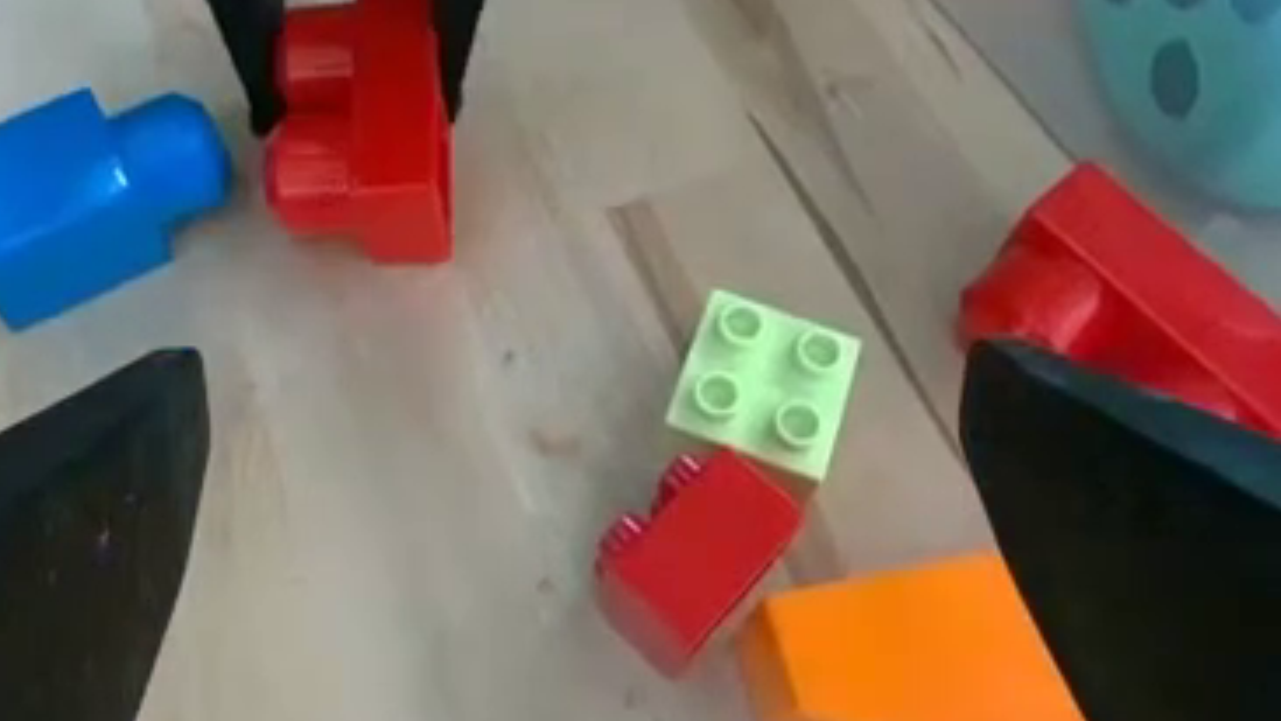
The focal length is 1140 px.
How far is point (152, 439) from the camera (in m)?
0.092
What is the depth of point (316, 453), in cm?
23.6
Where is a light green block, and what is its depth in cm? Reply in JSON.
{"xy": [764, 383], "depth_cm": 22.2}
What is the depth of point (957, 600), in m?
0.189
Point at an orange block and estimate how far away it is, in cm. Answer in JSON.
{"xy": [904, 680], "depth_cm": 18.3}
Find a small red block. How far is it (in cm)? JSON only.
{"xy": [687, 558], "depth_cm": 19.3}
